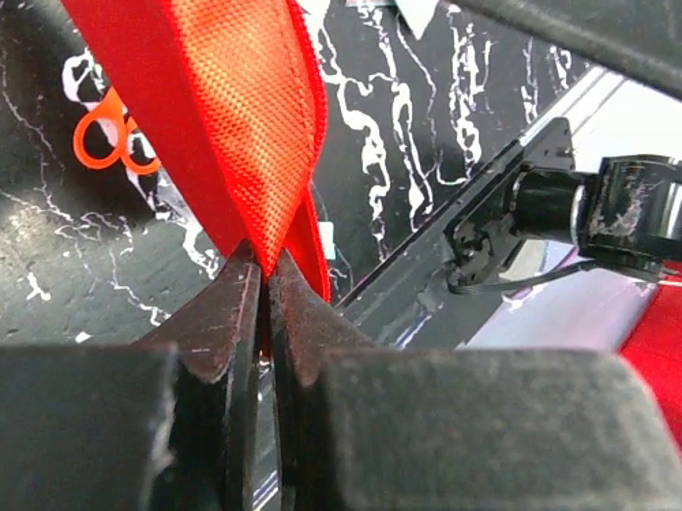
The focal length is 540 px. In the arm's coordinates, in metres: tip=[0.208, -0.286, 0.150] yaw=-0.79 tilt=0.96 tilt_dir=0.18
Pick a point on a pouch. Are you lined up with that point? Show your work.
Pouch: at (198, 34)
Going straight down, the gripper lands at: (93, 198)
Gap right in the picture: about -0.034 m (measured in the arm's xy plane; from this camera angle, the point appears right of the landing spot)
Gap up in the picture: about 0.054 m
Picture right, in the arm's axes = (cos(yaw), sin(yaw)) = (cos(-0.79), sin(-0.79)) = (0.704, -0.710)
Picture up, in the arm's axes = (-sin(yaw), cos(yaw)) = (0.710, 0.704)
Move = gap right * picture right + gap up * picture up = -0.034 * (0.704, -0.710) + 0.054 * (0.710, 0.704) = (0.014, 0.062) m
Target = tip + move = (0.208, -0.286) + (0.014, 0.062) = (0.222, -0.224) m
Distance to move = sqrt(0.014^2 + 0.062^2) = 0.064 m
Lined up (within 0.02 m)? 0.064 >= 0.02, so no
